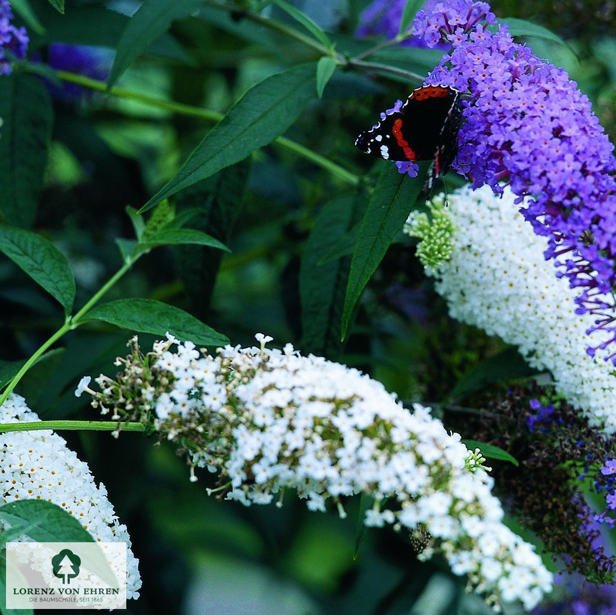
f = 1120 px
| the elongated pointed leaf at <246, 127> width across (millimeters) | 16 |
| longest side of the elongated pointed leaf at <246, 127> (millimeters) | 75 |
